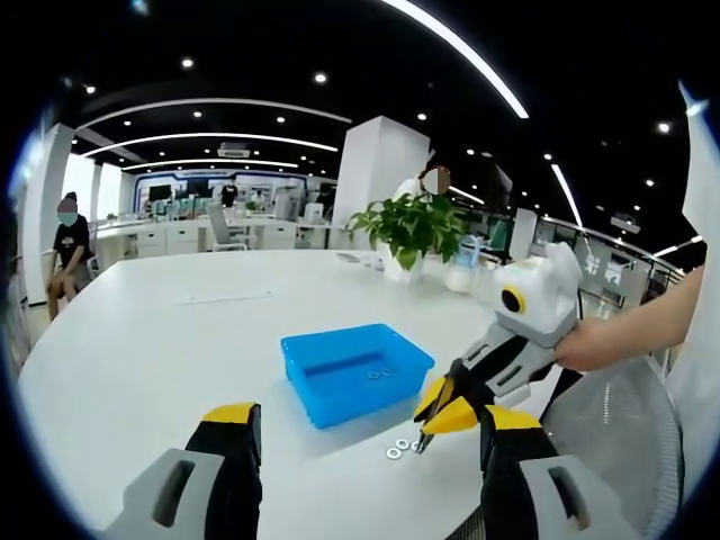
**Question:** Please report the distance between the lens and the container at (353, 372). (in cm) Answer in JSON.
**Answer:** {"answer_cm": 32.7}

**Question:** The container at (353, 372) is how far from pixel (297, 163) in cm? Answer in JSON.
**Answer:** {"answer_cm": 543.0}

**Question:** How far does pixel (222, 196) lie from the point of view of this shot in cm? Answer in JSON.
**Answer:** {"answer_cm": 410.4}

